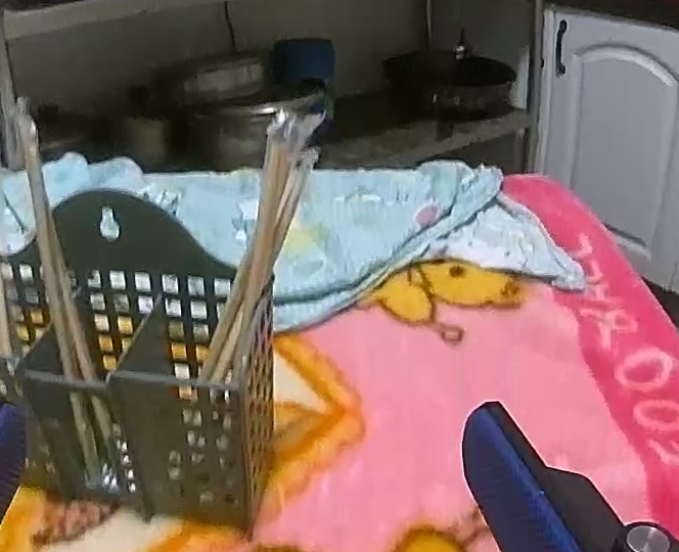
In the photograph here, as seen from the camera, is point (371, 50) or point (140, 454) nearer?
point (140, 454)

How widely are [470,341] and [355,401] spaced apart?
10.7 cm

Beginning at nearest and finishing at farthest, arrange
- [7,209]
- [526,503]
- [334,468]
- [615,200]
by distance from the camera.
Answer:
1. [526,503]
2. [334,468]
3. [7,209]
4. [615,200]

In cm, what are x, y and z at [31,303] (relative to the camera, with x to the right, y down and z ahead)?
(-18.1, 1.8, 33.9)

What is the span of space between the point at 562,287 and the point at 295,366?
0.805 ft

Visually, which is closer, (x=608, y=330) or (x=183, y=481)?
(x=183, y=481)

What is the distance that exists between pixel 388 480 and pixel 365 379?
91 mm

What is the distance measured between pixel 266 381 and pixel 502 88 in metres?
1.207

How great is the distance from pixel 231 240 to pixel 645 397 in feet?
1.178

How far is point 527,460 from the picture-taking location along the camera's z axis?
99 millimetres

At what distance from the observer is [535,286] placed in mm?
514

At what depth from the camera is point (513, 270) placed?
0.540 metres

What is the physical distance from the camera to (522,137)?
1492 mm

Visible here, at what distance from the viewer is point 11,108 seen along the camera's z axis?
70.6 centimetres

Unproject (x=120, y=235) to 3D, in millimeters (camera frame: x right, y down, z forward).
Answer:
(-113, -21, 312)

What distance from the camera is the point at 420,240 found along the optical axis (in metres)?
0.567

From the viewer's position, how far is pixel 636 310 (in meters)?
0.487

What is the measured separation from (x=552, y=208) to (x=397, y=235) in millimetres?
201

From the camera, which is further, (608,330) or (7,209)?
(7,209)

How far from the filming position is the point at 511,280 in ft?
1.721

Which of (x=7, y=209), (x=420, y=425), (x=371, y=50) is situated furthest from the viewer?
(x=371, y=50)

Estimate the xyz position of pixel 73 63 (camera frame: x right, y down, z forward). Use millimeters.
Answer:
(-506, -411, 1084)

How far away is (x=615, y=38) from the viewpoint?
1.231m
